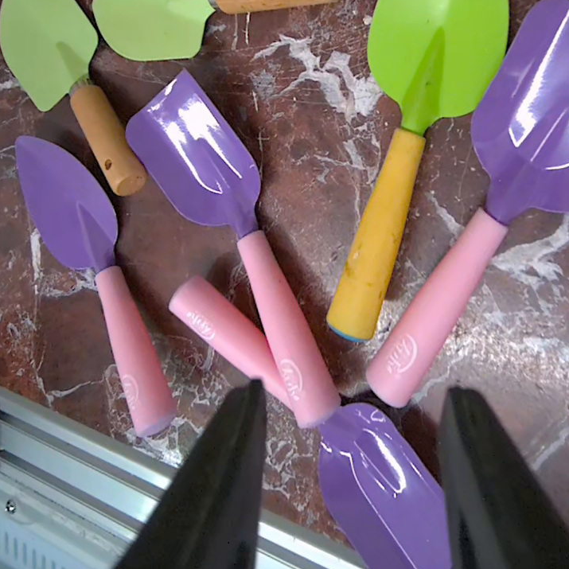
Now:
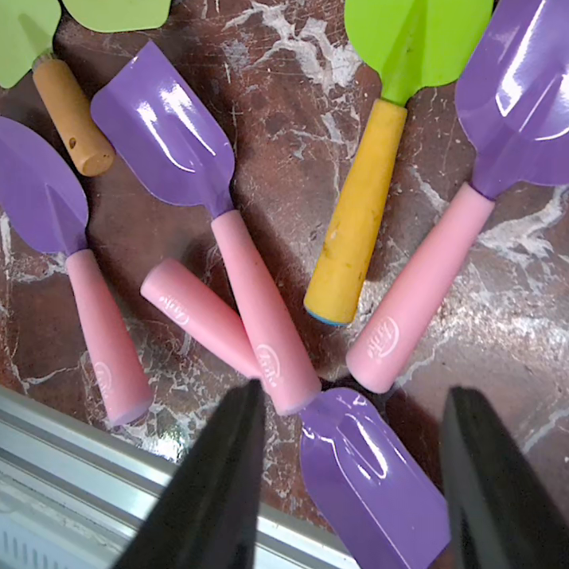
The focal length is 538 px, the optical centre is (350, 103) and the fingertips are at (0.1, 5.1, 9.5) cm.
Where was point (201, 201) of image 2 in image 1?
[228, 222]
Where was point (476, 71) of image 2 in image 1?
[491, 104]
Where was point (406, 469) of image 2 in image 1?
[422, 484]
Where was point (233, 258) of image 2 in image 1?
[257, 276]
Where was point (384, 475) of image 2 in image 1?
[401, 489]
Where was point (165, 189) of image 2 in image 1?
[193, 210]
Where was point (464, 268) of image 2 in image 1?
[479, 289]
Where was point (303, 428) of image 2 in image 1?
[322, 442]
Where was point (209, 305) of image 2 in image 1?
[233, 321]
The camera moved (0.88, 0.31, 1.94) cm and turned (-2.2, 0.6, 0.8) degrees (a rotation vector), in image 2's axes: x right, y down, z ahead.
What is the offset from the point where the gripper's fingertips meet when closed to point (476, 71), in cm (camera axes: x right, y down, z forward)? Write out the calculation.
In image 1: (491, 104)
Lens distortion: small, but non-square pixels can throw off triangulation
Depth ~ 23.9 cm
Right of the camera = (x - centre x) * depth / focal length = (476 - 350) * 23.9 / 538 = 5.6 cm
Down from the camera = (y - centre y) * depth / focal length = (71 - 103) * 23.9 / 538 = -1.4 cm
From the fingertips = (right, down, depth) - fingertips = (5.6, -1.4, 23.9) - (0.1, 5.1, 9.5) = (5.5, -6.5, 14.4) cm
Between the fingers? no
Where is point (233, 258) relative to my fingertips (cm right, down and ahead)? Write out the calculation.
In image 1: (257, 276)
Lens distortion: small
Without the rotation = (257, 276) rotated by (2.2, -0.6, -0.8) degrees = (255, 255)
Parallax in x = 255 - 233 = 22 px
Pixels from centre = 255 - 350 = -95 px
Depth = (focal length * move right - pixels from centre * move ahead) / parallax = (538 * 0.88 - (-95) * 1.94) / 22 = (473.44 - (-184.3)) / 22 = 657.74 / 22 = 29.9 cm
Right of the camera ~ -6.5 cm
Down from the camera ~ 8.0 cm
From the fingertips = (right, down, depth) - fingertips = (-6.5, 8.0, 29.9) - (0.1, 5.1, 9.5) = (-6.6, 2.9, 20.4) cm
Between the fingers? no
